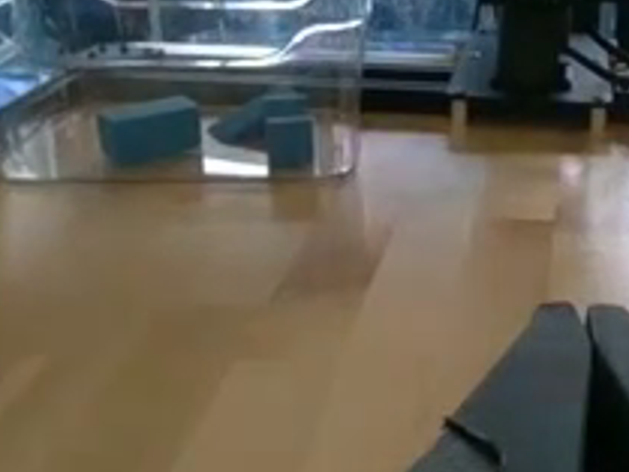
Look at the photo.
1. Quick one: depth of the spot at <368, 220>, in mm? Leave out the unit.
593
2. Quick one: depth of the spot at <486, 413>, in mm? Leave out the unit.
77
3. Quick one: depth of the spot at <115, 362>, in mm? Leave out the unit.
461
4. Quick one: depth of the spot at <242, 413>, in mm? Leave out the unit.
416
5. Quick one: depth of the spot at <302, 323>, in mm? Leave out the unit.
482
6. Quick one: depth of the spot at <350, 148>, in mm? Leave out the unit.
665
